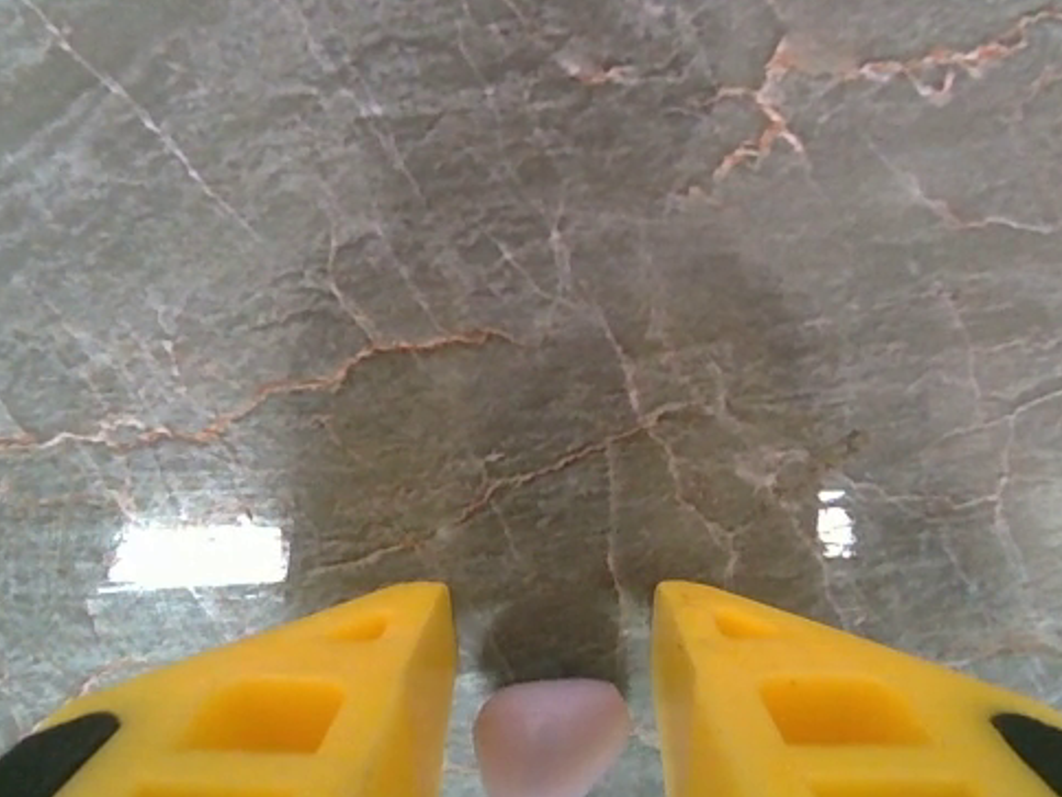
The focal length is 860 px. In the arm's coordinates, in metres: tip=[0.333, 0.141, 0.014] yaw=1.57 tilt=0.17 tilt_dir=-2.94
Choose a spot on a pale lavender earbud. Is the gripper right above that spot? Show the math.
Pale lavender earbud: at (547, 738)
Spot straight below the gripper: (551, 620)
Offset right in the picture: about -0.001 m
Offset up in the picture: about -0.008 m
Picture right, in the arm's axes = (cos(yaw), sin(yaw)) = (cos(1.57), sin(1.57)) = (0.001, 1.000)
Picture up, in the arm's axes = (-sin(yaw), cos(yaw)) = (-1.000, 0.001)
Move = offset right * picture right + offset up * picture up = -0.001 * (0.001, 1.000) + (-0.008) * (-1.000, 0.001) = (0.008, -0.001) m
New position = tip + move = (0.333, 0.141) + (0.008, -0.001) = (0.341, 0.140) m
Length of the move = sqrt(0.008^2 + (-0.001)^2) = 0.008 m
Lined up (within 0.02 m)? 0.008 < 0.02, so yes
